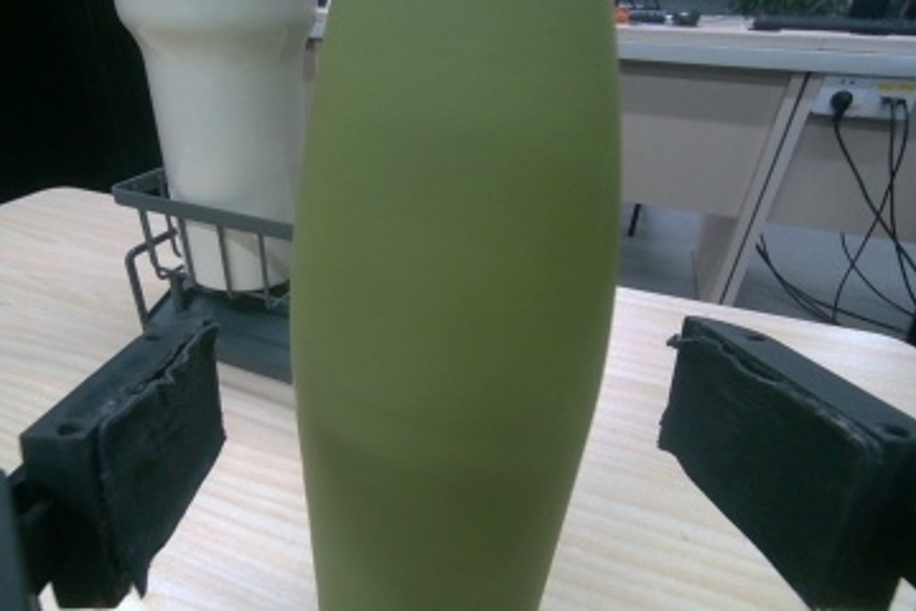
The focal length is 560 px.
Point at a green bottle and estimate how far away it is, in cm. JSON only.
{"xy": [454, 283], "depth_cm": 8.7}
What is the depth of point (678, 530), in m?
0.246
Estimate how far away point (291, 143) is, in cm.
29.8
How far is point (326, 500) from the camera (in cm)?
12.5
